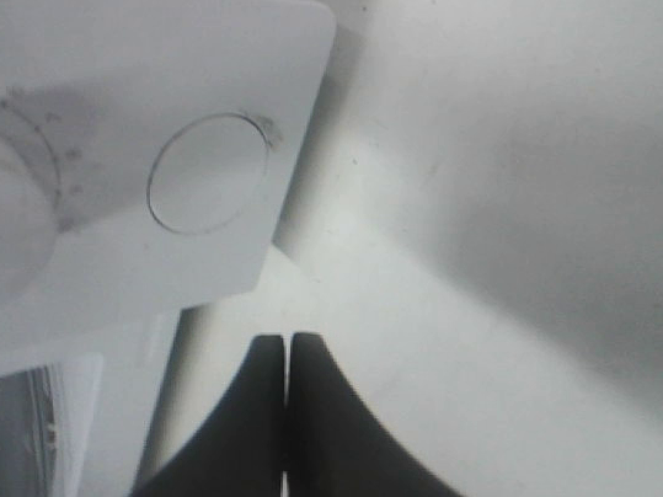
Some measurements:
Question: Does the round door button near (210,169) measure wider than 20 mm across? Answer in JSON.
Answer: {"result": true}

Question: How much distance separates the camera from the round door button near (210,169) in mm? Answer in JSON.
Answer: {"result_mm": 152}

